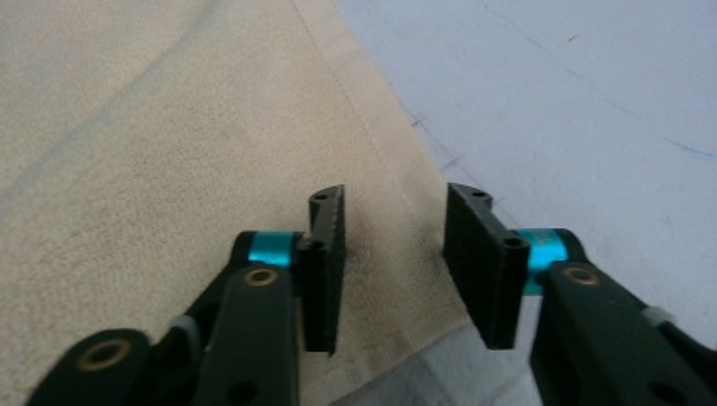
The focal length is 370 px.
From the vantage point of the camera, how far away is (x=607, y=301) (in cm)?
6.1

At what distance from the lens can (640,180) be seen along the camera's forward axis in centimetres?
11.4

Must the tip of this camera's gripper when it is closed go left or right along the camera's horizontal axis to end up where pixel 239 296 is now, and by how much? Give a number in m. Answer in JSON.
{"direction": "left", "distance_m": 0.030}

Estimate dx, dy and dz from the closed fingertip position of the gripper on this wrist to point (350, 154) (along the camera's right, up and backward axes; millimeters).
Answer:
(-11, 22, -8)

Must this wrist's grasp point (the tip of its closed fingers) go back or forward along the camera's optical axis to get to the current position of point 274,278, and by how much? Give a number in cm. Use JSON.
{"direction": "back", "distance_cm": 4.3}

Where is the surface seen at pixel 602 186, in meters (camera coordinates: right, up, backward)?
(0.076, 0.005, -0.113)

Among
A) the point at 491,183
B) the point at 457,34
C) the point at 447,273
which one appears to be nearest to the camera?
the point at 447,273

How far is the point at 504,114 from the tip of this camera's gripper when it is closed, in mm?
56

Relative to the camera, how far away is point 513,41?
0.453 ft

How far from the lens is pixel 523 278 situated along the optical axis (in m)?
0.069

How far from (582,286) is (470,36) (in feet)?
0.359

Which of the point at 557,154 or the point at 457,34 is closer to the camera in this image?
the point at 557,154

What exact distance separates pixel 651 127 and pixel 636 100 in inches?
0.44

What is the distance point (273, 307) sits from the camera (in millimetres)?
62

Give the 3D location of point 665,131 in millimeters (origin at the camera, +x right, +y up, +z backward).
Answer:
(101, 23, -119)

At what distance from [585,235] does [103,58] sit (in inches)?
7.55

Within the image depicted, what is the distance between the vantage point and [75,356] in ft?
0.177

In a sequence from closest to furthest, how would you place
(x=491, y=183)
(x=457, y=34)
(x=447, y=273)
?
(x=447, y=273) < (x=491, y=183) < (x=457, y=34)

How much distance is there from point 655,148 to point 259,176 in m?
0.128

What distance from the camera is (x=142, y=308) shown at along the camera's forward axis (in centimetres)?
9.8

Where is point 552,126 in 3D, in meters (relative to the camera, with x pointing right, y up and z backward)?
(0.064, 0.025, -0.121)

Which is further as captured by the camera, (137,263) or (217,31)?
(217,31)

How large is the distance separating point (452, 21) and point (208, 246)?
0.123 metres

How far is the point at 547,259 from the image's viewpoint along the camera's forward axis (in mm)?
72

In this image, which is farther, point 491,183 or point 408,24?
point 408,24

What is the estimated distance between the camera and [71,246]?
0.354 ft

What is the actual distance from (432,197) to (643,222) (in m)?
0.064
